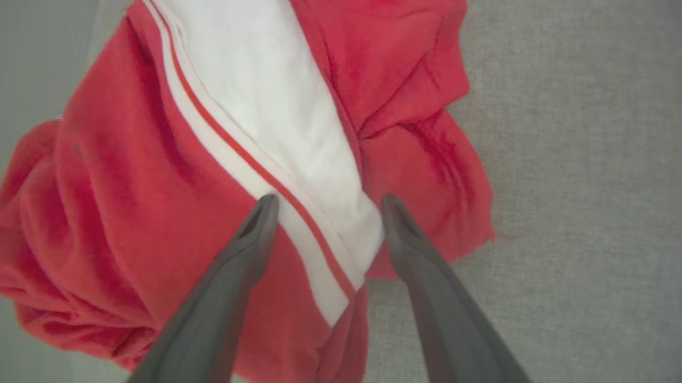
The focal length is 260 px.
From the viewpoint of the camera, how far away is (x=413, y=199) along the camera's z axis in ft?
0.373

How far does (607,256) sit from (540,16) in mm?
122

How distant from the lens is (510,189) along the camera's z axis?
0.403 feet

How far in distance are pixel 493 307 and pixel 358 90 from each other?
0.396 ft

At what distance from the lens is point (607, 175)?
0.384ft

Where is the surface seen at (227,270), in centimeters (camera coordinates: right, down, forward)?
(-3.0, 2.4, 7.0)

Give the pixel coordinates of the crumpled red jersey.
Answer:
(106, 186)

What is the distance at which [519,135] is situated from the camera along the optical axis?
0.406 ft

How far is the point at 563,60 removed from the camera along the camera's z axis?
0.123 metres

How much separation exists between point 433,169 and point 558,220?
0.214ft

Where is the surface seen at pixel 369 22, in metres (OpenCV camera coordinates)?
(0.014, -0.074, 0.120)

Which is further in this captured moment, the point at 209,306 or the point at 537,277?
the point at 537,277

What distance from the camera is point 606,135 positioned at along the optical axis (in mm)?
118

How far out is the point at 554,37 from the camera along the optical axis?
12.4cm

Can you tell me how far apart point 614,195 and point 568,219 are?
0.080 ft

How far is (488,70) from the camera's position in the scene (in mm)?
128

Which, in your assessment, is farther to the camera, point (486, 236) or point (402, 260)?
point (486, 236)

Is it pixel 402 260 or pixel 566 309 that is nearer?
pixel 402 260
